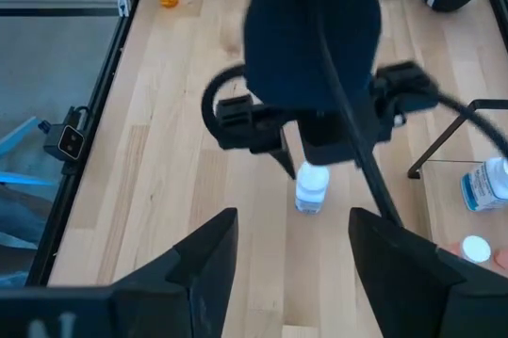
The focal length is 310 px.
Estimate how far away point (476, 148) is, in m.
0.469
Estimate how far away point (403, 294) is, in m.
0.071
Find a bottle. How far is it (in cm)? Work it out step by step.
Position in the image: (313, 174)
Opposite edges: (296, 185), (326, 192)
Size in pixels = √((326 − 296)² + (192 − 185)²) = 31 px
Real size ≈ 3.7 cm
Distance from the camera = focal length × real size / size in pixels = 310 × 3.7 / 31 = 37.0 cm
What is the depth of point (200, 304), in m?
0.066
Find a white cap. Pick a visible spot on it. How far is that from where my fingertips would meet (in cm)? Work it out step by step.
Where the fingertips would meet: pixel (292, 218), depth ≈ 10.9 cm
White cap: pixel (476, 251), depth ≈ 30.9 cm
Forward = object depth − fingertip depth = 30.9 − 10.9 = 20.0 cm
Right of the fingertips ≈ 20.8 cm
Down from the fingertips ≈ 6.9 cm
Distance = √(forward² + right² + down²) = √(20.0² + 20.8² + 6.9²) = 29.7 cm
